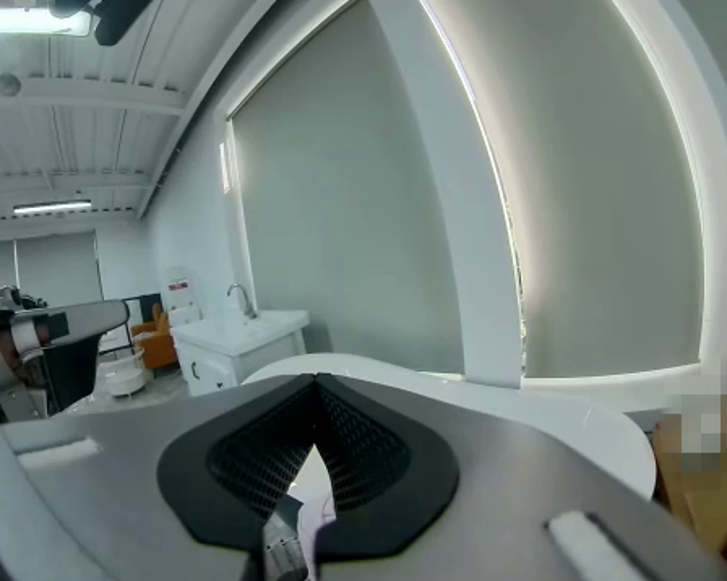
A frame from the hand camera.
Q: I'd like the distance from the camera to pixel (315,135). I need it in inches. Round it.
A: 48
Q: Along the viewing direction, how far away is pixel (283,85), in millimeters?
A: 1241
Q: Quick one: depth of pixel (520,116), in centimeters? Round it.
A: 73
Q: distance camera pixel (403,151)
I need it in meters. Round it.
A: 1.00
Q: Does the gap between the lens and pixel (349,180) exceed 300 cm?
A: No.
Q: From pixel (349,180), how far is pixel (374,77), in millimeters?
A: 553
